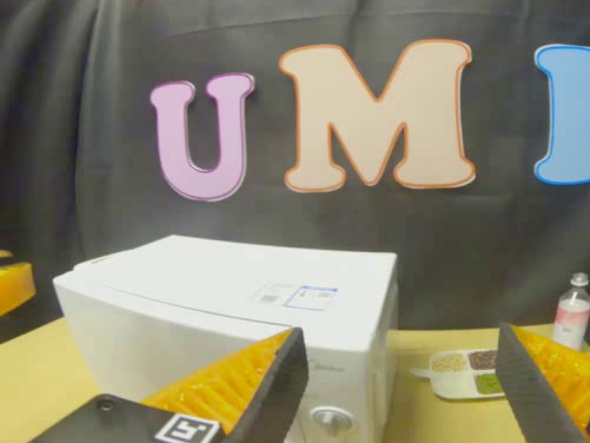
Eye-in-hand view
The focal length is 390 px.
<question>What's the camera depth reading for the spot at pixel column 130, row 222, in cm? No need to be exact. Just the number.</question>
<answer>91</answer>
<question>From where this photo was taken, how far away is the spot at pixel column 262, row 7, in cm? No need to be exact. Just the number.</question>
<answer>67</answer>
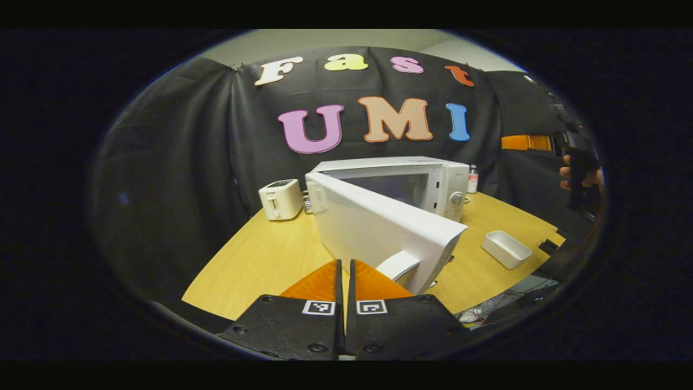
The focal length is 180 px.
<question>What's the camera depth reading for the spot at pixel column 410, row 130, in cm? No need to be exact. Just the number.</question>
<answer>74</answer>
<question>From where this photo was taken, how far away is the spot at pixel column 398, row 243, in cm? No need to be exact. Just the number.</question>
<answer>15</answer>
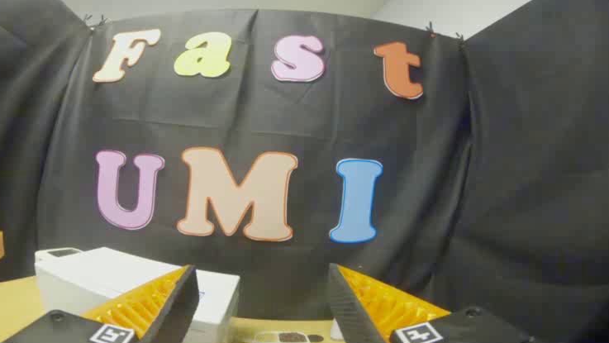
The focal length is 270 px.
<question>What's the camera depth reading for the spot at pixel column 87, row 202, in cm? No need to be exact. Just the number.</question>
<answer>69</answer>
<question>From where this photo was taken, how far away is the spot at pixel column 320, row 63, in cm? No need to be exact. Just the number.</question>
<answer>84</answer>
